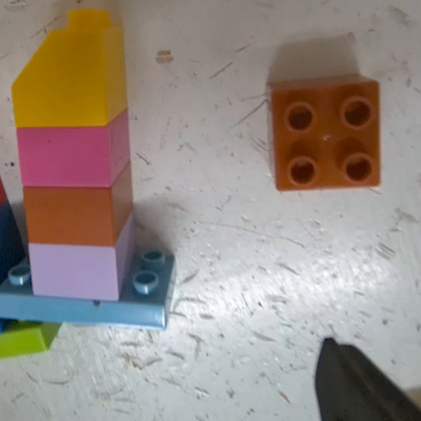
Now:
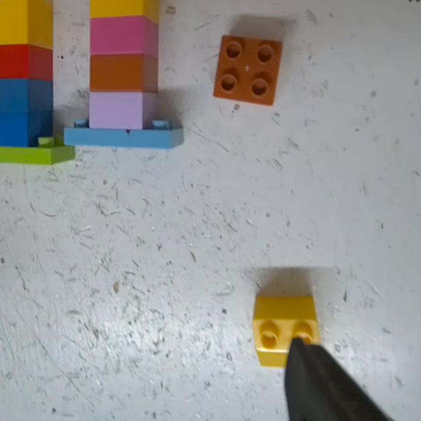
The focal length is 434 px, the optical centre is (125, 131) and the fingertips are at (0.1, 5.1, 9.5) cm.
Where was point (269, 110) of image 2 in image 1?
[370, 187]
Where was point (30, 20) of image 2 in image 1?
out of view
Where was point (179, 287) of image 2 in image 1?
out of view
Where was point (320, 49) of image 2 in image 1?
out of view
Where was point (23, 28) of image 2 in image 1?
out of view
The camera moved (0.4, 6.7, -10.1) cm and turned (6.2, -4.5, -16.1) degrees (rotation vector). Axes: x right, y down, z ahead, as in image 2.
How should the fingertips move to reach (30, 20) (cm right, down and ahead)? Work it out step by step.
Match in image 1: out of view, so can't triangulate
Depth ≈ 26.1 cm
Right of the camera ≈ -5.7 cm
Down from the camera ≈ -6.2 cm
Offset = (right, down, depth) - fingertips = (-5.7, -6.2, 26.1) - (0.1, 5.1, 9.5) = (-5.8, -11.3, 16.6) cm
Between the fingers? no
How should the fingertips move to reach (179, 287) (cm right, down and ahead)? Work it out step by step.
Match in image 1: out of view, so can't triangulate
Depth ≈ 26.5 cm
Right of the camera ≈ 3.3 cm
Down from the camera ≈ 8.9 cm
Offset = (right, down, depth) - fingertips = (3.3, 8.9, 26.5) - (0.1, 5.1, 9.5) = (3.2, 3.8, 17.0) cm
Between the fingers? no
